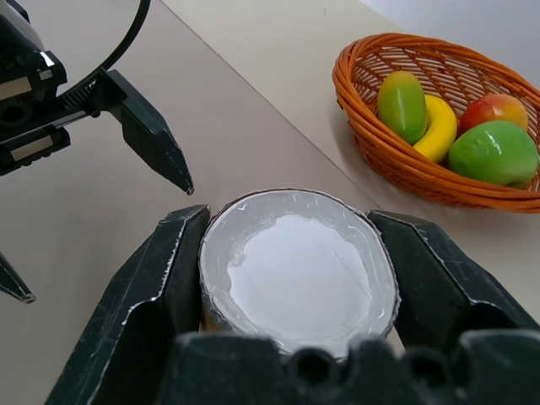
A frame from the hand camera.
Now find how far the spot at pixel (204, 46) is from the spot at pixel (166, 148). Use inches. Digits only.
14.6

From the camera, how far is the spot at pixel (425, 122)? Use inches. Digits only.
14.2

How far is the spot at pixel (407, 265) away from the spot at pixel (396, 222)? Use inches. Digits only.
0.5

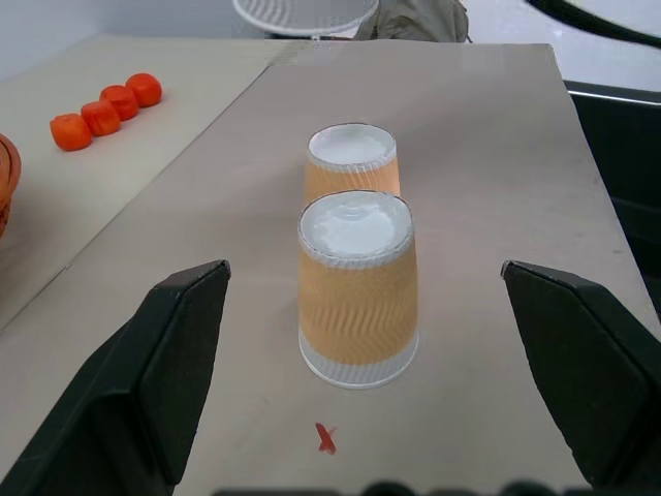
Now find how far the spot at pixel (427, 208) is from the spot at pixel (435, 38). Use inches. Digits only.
36.3

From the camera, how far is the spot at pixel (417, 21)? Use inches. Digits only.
40.9

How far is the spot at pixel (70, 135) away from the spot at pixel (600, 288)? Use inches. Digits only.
18.8

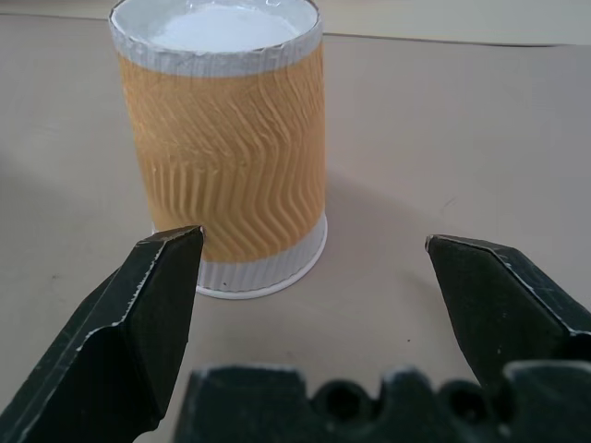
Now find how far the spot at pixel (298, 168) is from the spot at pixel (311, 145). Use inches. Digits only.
0.3

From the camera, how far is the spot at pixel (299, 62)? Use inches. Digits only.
3.8

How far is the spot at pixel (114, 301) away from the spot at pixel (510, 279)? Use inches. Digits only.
2.8

